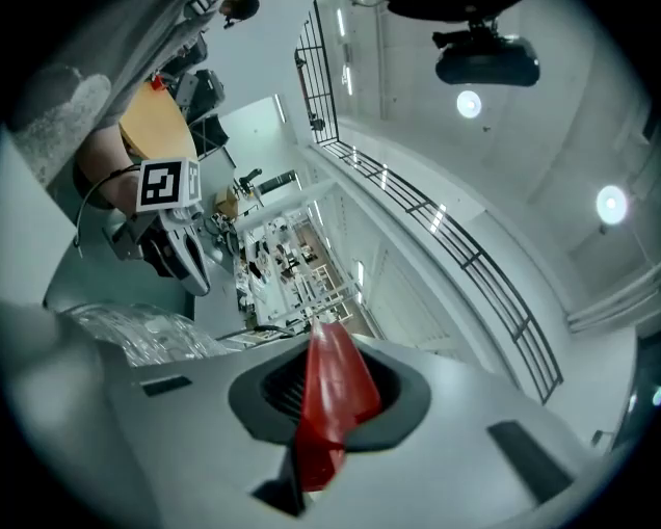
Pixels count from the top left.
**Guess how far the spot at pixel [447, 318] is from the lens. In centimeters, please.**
152.7

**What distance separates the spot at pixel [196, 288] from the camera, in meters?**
0.182

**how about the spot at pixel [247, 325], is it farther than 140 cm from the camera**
yes

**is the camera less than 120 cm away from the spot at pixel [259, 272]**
no

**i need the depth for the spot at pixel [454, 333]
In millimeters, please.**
1464

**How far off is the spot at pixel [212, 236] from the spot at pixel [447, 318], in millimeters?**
3434

